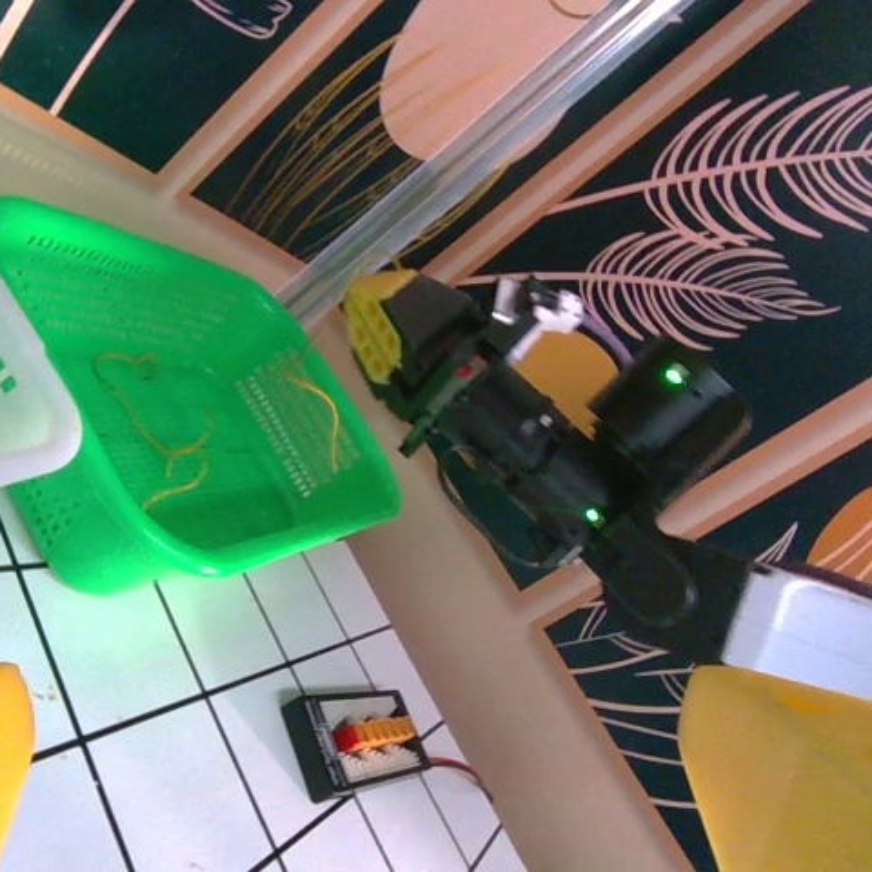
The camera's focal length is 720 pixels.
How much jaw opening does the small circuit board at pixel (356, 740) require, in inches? 2.6
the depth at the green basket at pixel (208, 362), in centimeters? 69.7
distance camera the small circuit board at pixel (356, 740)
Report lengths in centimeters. 50.3
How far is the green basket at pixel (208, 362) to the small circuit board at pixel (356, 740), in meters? 0.373
